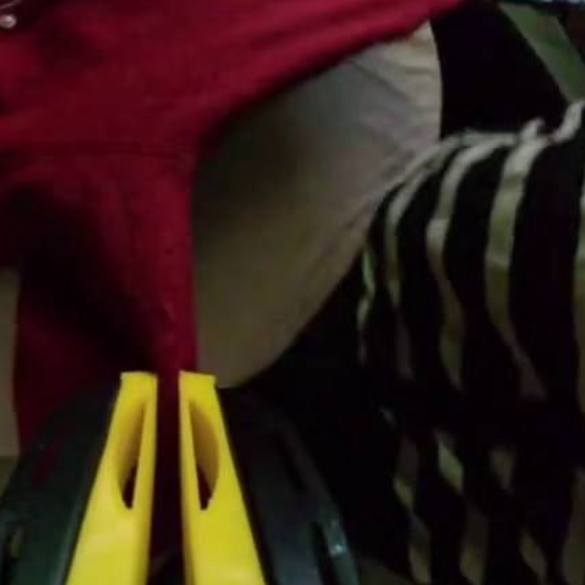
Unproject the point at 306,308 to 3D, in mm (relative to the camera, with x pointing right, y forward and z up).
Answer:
(11, 306, -12)

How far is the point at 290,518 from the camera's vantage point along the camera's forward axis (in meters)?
0.07

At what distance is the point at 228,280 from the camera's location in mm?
284

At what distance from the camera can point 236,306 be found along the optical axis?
0.28 m

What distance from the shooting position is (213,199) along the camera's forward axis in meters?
0.28

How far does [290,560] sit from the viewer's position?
0.203 ft

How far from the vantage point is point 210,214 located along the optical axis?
282 mm

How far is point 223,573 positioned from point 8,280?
247 millimetres

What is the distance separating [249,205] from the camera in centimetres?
29.5

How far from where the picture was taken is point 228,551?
2.41 inches

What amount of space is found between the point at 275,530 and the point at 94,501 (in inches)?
1.51

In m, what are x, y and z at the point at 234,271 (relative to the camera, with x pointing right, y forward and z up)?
(-0.042, 0.286, 0.016)

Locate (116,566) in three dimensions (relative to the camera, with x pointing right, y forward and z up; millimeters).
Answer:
(-29, 52, -49)

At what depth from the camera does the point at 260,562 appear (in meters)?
0.06
